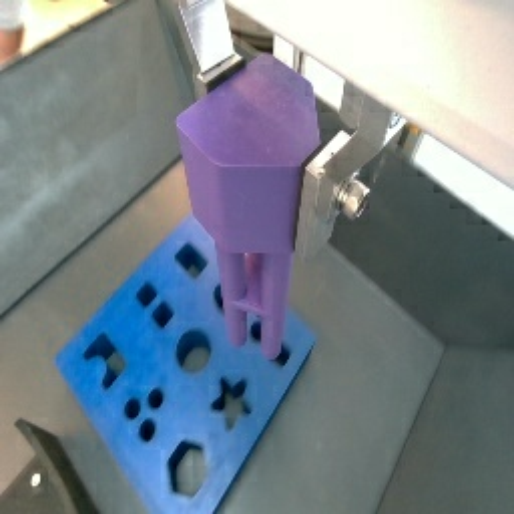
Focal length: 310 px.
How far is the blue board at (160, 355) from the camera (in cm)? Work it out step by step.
Physical span ≈ 22.8 cm
Endpoints: (105, 303), (254, 443)
Apparent span = √((254 − 105)² + (443 − 303)²) = 204 px
Depth = focal length × physical span / apparent span = 310 × 22.8 / 204 = 34.6 cm
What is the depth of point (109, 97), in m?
0.511
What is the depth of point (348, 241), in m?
0.478
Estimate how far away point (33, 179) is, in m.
0.459
